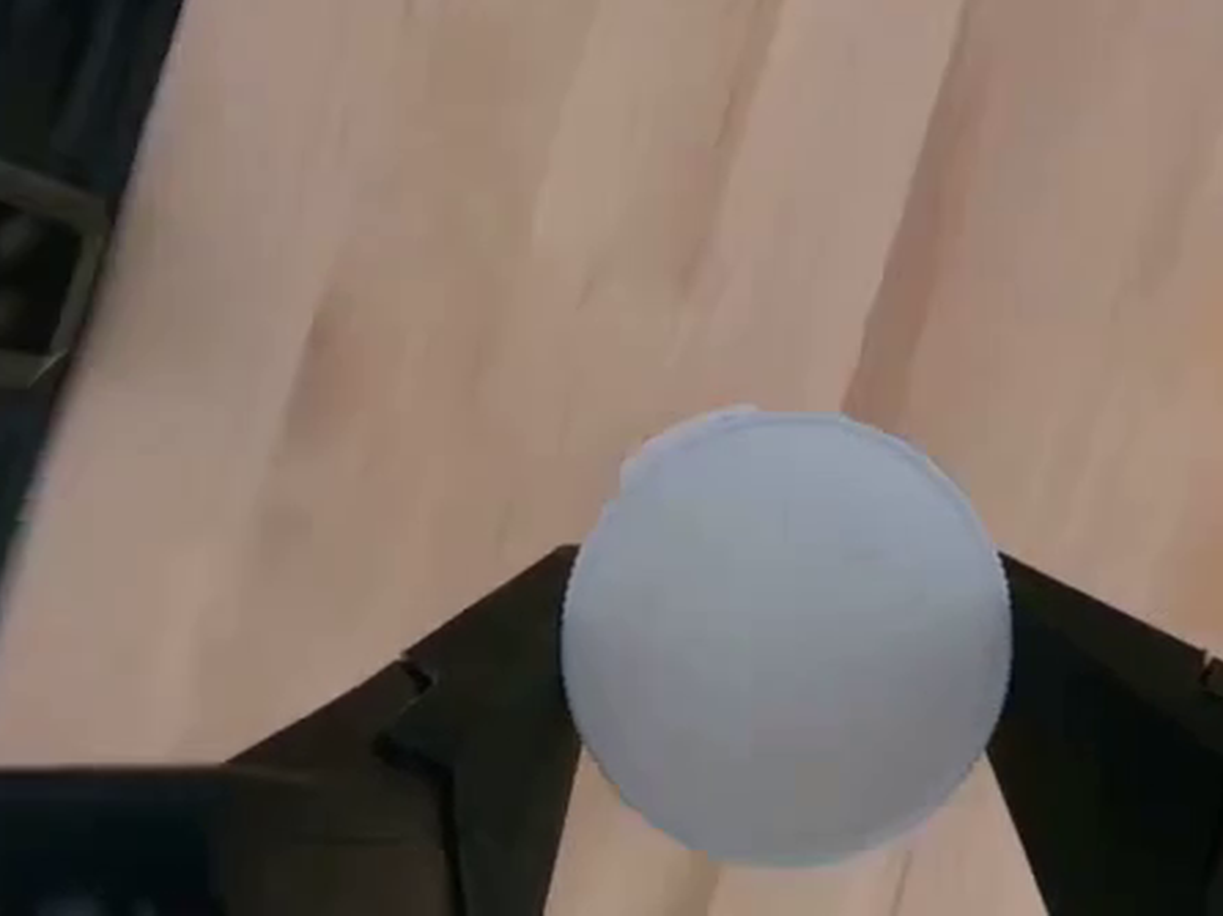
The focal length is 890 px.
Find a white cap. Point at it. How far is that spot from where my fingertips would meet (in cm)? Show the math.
Where the fingertips would meet: at (789, 578), depth: about 10.9 cm
White cap: at (791, 615), depth: about 8.7 cm
Ahead = object depth - fingertip depth = 8.7 - 10.9 = -2.2 cm
Right of the fingertips: about -0.2 cm
Down from the fingertips: about 0.0 cm
Total distance = sqrt(ahead^2 + right^2 + down^2) = sqrt((-2.2)^2 + (-0.2)^2 + 0.0^2) = 2.2 cm
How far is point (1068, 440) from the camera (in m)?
0.233
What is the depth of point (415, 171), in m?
0.231
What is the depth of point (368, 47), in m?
0.231
